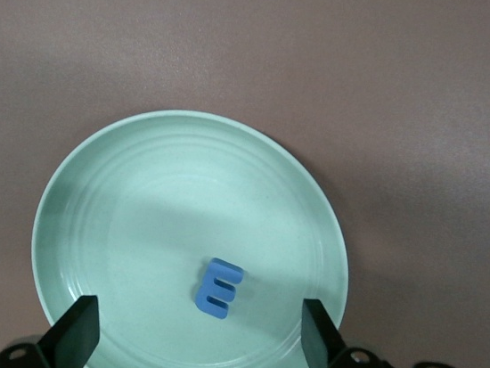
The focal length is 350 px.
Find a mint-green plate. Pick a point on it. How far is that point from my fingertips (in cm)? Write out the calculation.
Where the fingertips would meet: at (201, 315), depth ≈ 16.4 cm
Mint-green plate: at (167, 192), depth ≈ 22.9 cm
Ahead = object depth - fingertip depth = 22.9 - 16.4 = 6.5 cm
Right of the fingertips ≈ -2.6 cm
Down from the fingertips ≈ -5.7 cm
Total distance = √(ahead² + right² + down²) = √(6.5² + (-2.6)² + (-5.7)²) = 9.0 cm
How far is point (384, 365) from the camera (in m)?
0.10
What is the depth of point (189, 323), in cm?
24.1
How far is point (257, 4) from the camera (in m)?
0.20
